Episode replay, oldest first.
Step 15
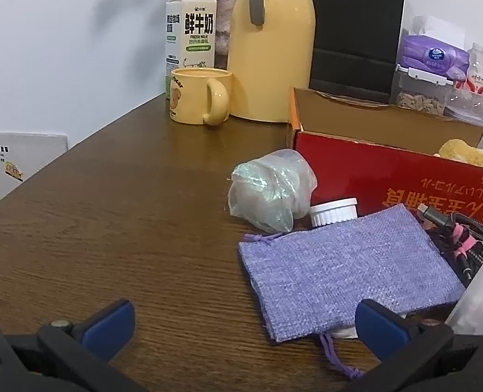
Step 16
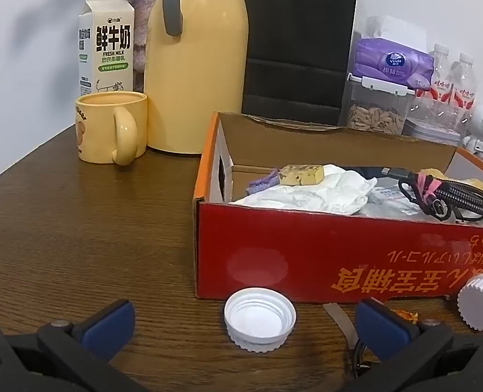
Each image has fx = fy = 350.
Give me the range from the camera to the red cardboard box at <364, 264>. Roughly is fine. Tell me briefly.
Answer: That's 20 cm.
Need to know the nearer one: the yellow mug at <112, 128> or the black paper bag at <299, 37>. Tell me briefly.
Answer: That's the yellow mug.
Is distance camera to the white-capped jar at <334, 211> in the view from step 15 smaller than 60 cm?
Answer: Yes
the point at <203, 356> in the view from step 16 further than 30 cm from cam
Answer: No
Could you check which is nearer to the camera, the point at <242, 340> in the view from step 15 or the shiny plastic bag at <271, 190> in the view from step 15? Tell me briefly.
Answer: Should be the point at <242, 340> in the view from step 15.
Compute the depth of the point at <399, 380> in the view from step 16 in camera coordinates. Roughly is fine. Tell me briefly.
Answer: Around 6 cm.
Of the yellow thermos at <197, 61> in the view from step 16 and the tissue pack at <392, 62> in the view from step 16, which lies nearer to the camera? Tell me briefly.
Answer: The closer one is the yellow thermos.
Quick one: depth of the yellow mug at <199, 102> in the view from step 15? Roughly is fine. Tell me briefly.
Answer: 50 cm from the camera.
